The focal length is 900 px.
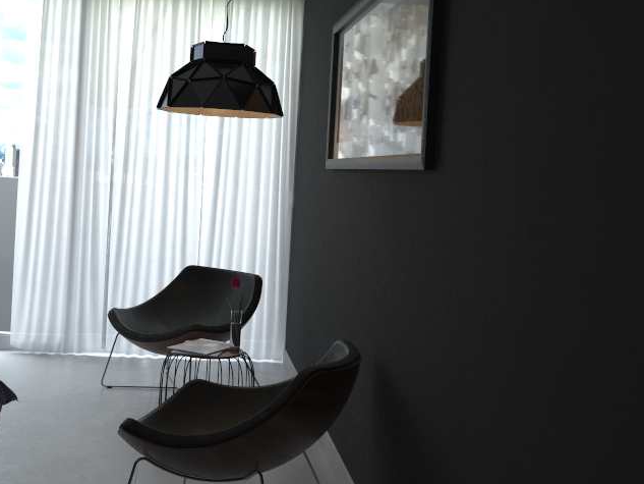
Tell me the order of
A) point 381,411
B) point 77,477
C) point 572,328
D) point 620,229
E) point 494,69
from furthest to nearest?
point 77,477 → point 381,411 → point 494,69 → point 572,328 → point 620,229

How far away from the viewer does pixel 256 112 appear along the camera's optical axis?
14.6 ft

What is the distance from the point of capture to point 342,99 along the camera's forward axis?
14.1 ft

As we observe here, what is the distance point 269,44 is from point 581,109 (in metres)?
4.65

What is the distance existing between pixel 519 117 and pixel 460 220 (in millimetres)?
455

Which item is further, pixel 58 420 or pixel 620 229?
pixel 58 420

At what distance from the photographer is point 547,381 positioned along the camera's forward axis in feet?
5.80

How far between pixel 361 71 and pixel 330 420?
1.53 meters

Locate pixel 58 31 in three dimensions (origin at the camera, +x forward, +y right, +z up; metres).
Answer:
(5.89, -1.76, 1.41)

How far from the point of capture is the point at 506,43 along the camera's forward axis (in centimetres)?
207

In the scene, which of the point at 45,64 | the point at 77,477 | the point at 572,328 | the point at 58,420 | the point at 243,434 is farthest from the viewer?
the point at 45,64

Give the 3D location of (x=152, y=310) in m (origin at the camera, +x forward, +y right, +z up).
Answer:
(5.46, -1.03, -0.41)

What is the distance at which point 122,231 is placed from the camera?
6.00 metres

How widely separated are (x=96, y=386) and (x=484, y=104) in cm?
366

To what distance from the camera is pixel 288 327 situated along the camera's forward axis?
240 inches

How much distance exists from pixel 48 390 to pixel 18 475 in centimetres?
140

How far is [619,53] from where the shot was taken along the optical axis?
4.99 ft

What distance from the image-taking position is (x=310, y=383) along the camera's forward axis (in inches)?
113

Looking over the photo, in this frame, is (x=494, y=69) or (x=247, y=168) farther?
(x=247, y=168)

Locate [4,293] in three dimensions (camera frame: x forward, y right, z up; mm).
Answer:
(6062, -2160, -353)

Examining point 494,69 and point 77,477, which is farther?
point 77,477

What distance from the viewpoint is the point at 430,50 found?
2600 millimetres

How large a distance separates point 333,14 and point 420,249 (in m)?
2.38
